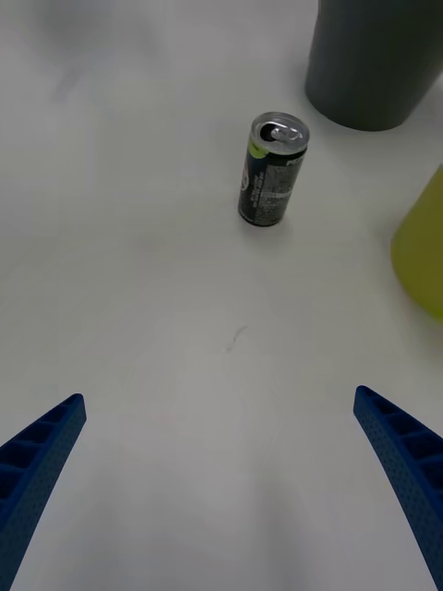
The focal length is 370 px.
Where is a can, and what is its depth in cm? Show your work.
Position in the image: (272, 170)
Opposite edges: (256, 226), (285, 112)
Size in the image = √((285 − 256)² + (226 − 112)²) = 118 px
Actual size ≈ 11.1 cm
Distance = focal length × actual size / size in the image = 370 × 11.1 / 118 = 34.8 cm
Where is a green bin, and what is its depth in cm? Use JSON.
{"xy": [423, 248], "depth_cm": 32.8}
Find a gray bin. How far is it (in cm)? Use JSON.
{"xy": [374, 64], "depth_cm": 40.2}
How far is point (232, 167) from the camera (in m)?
0.424
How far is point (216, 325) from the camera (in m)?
0.328
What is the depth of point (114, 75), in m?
0.480
